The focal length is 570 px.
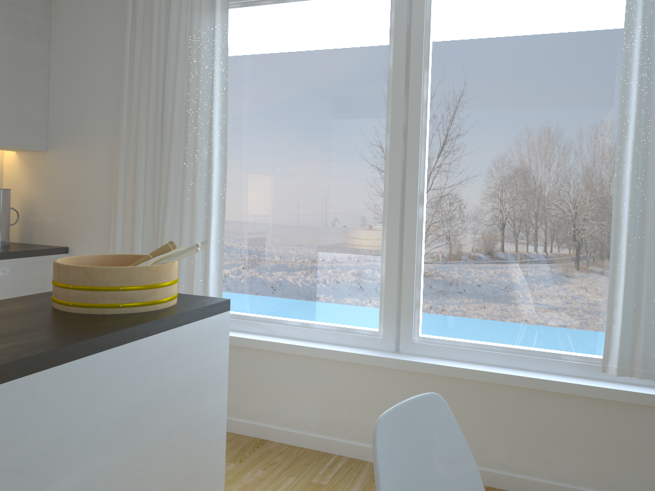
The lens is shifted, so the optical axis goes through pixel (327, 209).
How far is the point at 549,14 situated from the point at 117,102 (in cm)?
244

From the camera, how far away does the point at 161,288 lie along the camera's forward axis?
1.74 meters

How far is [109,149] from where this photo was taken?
11.3ft

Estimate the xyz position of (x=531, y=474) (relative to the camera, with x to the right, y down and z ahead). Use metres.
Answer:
(0.92, 1.20, 2.56)

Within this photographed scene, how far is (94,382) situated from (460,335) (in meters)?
1.86

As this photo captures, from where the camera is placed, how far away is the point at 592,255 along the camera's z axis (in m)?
2.55

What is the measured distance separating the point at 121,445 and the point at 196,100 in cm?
205

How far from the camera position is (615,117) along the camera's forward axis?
252 centimetres

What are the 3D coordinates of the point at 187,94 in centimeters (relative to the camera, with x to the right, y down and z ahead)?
(-78, -64, 315)

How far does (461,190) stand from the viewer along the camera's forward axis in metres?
2.76

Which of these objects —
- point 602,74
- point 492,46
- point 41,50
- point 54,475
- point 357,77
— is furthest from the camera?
point 41,50

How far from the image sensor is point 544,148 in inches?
103

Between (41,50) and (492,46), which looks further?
(41,50)

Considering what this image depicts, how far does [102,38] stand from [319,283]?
6.60 feet

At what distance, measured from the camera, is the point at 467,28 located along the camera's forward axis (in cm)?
275

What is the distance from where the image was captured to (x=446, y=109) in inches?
110

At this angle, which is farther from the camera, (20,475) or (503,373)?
(503,373)

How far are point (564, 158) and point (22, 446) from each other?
2.34 meters

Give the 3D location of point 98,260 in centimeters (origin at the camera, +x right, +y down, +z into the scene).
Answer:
(-79, 17, 195)

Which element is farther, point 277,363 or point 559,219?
point 277,363

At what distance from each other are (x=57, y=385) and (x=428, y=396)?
825mm

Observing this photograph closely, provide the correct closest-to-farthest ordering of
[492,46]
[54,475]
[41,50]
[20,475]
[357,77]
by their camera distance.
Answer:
[20,475] < [54,475] < [492,46] < [357,77] < [41,50]

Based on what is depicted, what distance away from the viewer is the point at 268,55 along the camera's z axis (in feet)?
10.3
